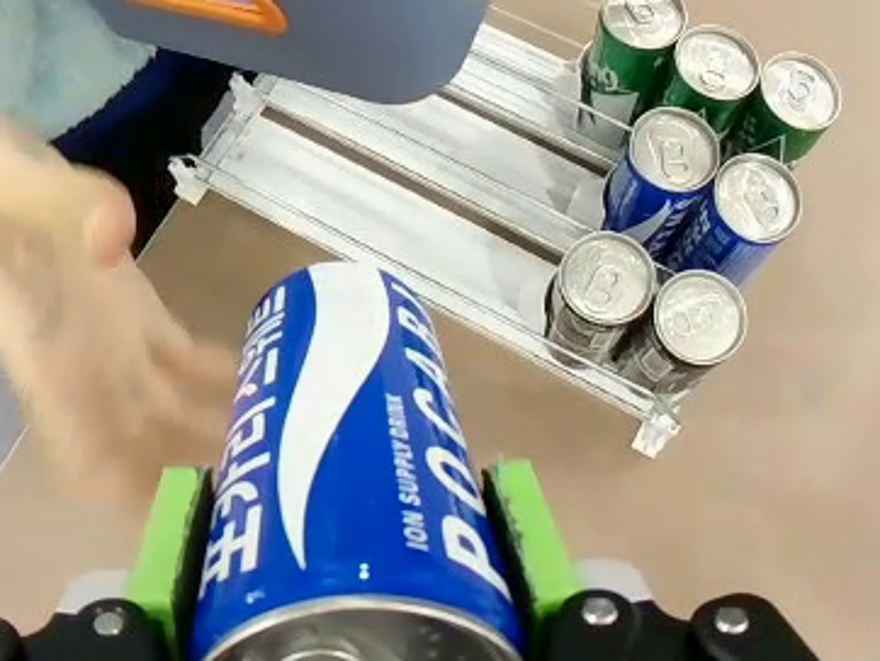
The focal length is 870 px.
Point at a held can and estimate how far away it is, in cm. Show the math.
Location: (346, 475)
Edges: (209, 534), (488, 525)
Apparent span = √((488 − 209)² + (534 − 525)²) = 279 px
Actual span ≈ 4.2 cm
Distance from the camera = focal length × actual span ÷ apparent span = 870 × 4.2 ÷ 279 = 13.1 cm
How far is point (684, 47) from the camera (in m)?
0.474
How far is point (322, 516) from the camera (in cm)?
11.6
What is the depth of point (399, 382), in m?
0.155
